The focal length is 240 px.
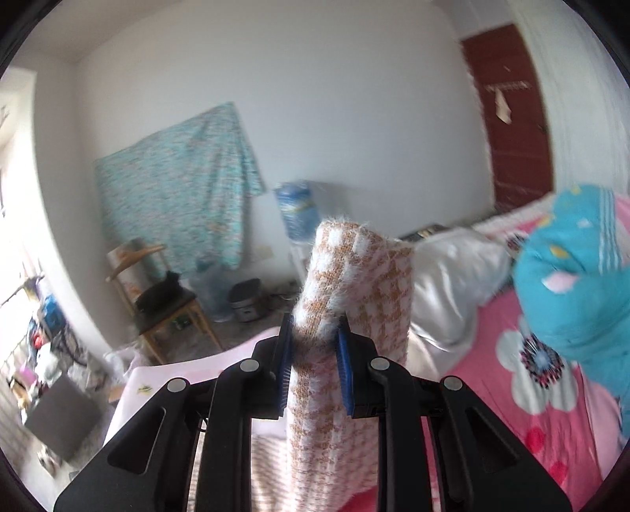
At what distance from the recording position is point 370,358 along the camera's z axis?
0.271 feet

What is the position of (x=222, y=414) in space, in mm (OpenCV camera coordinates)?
(-25, 42, 54)

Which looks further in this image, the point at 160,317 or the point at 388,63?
the point at 388,63

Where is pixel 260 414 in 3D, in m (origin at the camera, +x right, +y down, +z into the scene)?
(-0.017, 0.049, 0.065)

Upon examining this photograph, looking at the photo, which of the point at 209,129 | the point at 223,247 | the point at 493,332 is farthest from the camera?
the point at 223,247

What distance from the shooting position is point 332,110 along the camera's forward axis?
1.559 meters

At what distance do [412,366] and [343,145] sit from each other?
1679 millimetres

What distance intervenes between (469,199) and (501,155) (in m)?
0.648

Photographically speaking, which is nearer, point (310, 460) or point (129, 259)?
point (310, 460)

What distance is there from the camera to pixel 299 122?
1548mm

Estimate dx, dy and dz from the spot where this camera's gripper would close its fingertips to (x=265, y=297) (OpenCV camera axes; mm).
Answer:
(-330, 215, 1523)

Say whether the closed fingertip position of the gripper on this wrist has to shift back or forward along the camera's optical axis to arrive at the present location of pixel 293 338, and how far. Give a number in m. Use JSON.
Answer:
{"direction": "back", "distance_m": 0.025}

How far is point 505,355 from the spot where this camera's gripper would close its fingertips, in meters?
0.448

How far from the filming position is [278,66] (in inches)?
53.49

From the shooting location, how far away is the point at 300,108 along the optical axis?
151.3 centimetres

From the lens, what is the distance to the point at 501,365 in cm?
31.8

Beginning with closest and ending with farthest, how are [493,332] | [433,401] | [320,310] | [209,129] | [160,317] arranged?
[433,401] < [320,310] < [493,332] < [160,317] < [209,129]

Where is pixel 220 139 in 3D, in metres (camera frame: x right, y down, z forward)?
(-0.649, -0.862, 1.472)

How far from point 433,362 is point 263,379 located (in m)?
0.383

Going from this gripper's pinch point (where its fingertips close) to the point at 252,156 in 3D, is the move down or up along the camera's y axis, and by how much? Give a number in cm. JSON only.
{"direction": "up", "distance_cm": 77.8}

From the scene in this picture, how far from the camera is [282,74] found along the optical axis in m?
1.388

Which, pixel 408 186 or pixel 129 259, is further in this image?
pixel 408 186

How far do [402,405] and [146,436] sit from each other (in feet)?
0.246

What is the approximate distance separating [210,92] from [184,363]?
172.7 cm

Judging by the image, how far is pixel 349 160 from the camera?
171.6cm

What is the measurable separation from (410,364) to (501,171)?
2.597 meters

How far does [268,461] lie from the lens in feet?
0.925
